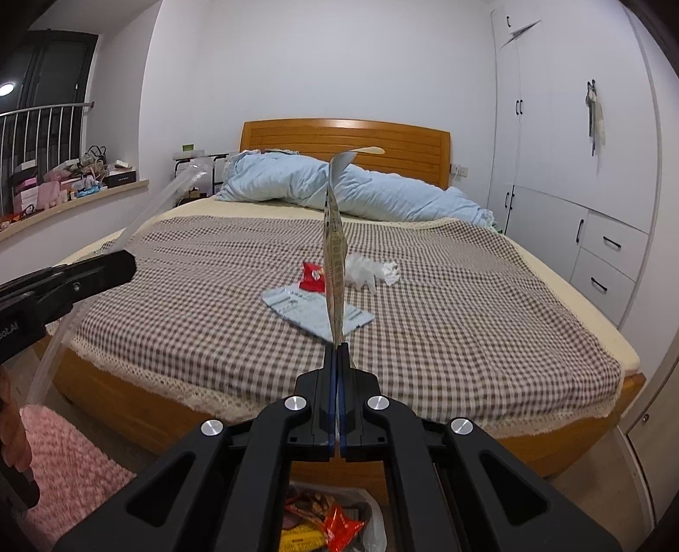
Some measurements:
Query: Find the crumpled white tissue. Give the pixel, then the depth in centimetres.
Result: (369, 269), 54.1 centimetres
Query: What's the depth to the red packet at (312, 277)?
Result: 50.3 centimetres
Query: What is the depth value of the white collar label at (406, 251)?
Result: I don't see the white collar label anywhere in the frame.
